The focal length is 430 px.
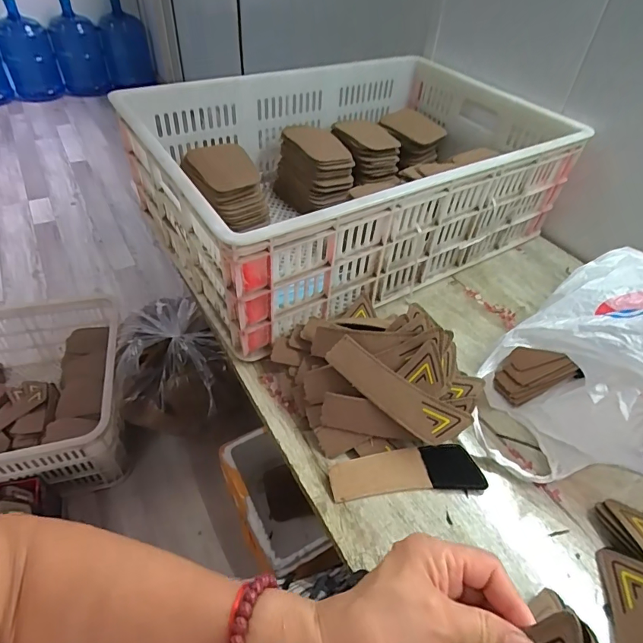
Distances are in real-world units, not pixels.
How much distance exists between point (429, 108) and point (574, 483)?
788 mm

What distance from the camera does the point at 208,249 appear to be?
49.9cm

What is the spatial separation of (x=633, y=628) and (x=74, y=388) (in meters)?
1.11

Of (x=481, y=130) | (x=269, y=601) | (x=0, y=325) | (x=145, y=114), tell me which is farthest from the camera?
(x=0, y=325)

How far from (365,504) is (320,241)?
27.3cm

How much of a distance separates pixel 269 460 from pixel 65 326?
2.321 feet

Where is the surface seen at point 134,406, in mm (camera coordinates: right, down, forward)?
(-394, 178, 907)

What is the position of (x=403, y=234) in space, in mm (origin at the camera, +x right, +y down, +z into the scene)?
(105, -112, 555)

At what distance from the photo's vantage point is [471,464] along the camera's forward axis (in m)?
0.44

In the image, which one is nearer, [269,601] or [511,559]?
[269,601]

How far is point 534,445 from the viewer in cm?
47.9

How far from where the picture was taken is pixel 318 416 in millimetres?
463

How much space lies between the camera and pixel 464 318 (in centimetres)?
63.0

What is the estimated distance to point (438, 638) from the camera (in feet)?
0.70

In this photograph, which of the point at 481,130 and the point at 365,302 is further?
the point at 481,130

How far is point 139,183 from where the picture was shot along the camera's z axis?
0.71 metres

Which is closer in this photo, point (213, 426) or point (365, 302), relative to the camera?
point (365, 302)

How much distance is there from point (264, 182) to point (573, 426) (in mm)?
689

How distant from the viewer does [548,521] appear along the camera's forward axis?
1.384 feet

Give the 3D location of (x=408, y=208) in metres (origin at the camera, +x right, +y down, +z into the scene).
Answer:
(0.106, -0.138, 0.527)

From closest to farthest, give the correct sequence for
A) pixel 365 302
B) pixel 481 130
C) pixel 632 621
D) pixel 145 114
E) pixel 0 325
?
pixel 632 621 < pixel 365 302 < pixel 145 114 < pixel 481 130 < pixel 0 325

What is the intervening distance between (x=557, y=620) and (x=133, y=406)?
0.86 m

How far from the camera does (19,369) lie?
4.028 feet
